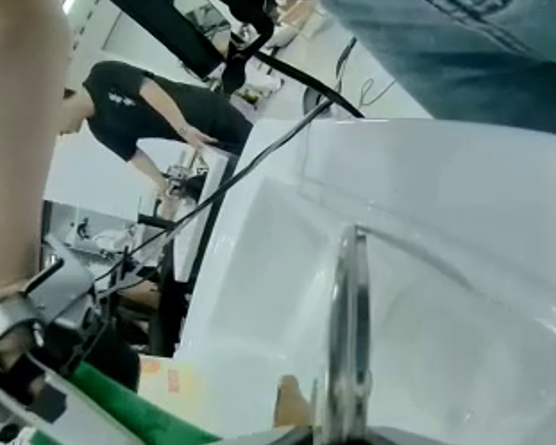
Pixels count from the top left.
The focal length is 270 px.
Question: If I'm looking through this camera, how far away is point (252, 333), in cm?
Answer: The camera sees point (252, 333) at a depth of 43.2 cm.

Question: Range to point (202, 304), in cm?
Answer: Point (202, 304) sits 45.3 cm from the camera.

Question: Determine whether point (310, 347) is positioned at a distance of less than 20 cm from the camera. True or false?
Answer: false

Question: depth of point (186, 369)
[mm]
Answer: The distance from the camera to point (186, 369) is 343 mm.

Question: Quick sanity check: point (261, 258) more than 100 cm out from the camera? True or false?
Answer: false

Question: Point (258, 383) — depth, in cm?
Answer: The estimated depth of point (258, 383) from the camera is 35.6 cm.

